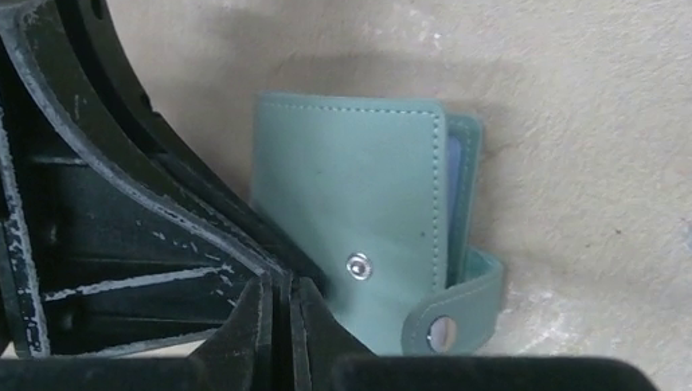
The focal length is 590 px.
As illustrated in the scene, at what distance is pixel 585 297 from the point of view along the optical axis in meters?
0.183

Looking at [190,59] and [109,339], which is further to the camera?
[190,59]

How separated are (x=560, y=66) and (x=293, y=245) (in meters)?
0.097

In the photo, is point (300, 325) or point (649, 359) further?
point (649, 359)

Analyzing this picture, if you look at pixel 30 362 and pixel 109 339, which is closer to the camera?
pixel 30 362

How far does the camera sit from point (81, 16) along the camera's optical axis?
14.4cm

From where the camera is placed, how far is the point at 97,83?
0.150 m

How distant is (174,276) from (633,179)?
0.426 ft

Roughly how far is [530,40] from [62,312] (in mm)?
153

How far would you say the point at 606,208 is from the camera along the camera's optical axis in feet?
0.575

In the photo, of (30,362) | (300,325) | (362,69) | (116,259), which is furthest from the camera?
(362,69)

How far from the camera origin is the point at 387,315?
181 millimetres

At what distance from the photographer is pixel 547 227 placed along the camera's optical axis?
183 millimetres

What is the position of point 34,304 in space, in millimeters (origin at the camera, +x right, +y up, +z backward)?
(-81, -28, -146)

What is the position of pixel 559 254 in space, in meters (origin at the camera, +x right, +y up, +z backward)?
(0.063, -0.017, -0.183)

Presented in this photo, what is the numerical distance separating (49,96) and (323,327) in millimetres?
79

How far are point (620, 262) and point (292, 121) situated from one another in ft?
0.346

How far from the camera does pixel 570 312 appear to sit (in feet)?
0.608

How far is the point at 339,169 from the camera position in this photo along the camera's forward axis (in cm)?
17.9

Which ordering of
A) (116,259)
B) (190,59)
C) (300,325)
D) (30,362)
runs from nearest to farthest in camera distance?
(30,362) → (300,325) → (116,259) → (190,59)

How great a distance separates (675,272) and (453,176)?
0.065 m

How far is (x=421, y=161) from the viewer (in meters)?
0.166

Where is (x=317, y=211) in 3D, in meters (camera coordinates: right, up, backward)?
(-0.010, -0.005, -0.186)
